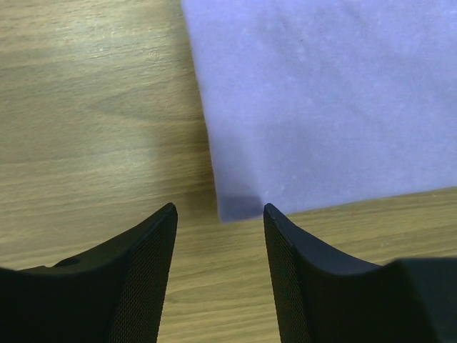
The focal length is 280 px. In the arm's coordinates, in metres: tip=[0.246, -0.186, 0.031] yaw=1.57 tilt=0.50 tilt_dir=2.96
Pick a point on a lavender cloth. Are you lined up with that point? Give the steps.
Lavender cloth: at (329, 96)
Spot straight below the gripper: (216, 196)
Gap right in the picture ≈ 0.061 m
Gap up in the picture ≈ 0.056 m
Picture right, in the arm's axes = (cos(yaw), sin(yaw)) = (cos(1.57), sin(1.57)) = (0.001, 1.000)
Picture up, in the arm's axes = (-sin(yaw), cos(yaw)) = (-1.000, 0.001)
Move = gap right * picture right + gap up * picture up = 0.061 * (0.001, 1.000) + 0.056 * (-1.000, 0.001) = (-0.056, 0.061) m
New position = tip + move = (0.246, -0.186) + (-0.056, 0.061) = (0.190, -0.125) m
Distance to move = sqrt((-0.056)^2 + 0.061^2) = 0.083 m
Lined up (within 0.02 m)? 0.083 >= 0.02, so no
